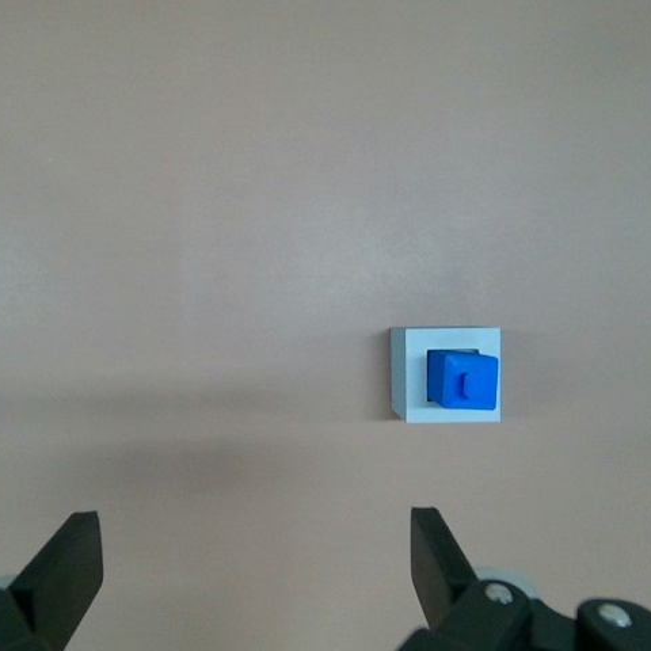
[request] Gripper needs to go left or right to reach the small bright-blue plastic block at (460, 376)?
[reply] Right for the small bright-blue plastic block at (460, 376).
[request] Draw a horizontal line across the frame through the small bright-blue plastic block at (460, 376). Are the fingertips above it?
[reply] No.
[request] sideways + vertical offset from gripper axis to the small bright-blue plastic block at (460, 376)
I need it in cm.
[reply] In the tool frame, pointing the fingers straight at the small bright-blue plastic block at (460, 376) calls for a shift of 15.2 centimeters right and 2.8 centimeters down.
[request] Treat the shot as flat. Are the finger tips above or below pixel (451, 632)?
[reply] The finger tips appear above pixel (451, 632) in the shot.
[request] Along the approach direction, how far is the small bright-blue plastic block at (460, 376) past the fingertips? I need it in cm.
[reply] The small bright-blue plastic block at (460, 376) is 29.5 centimeters ahead.
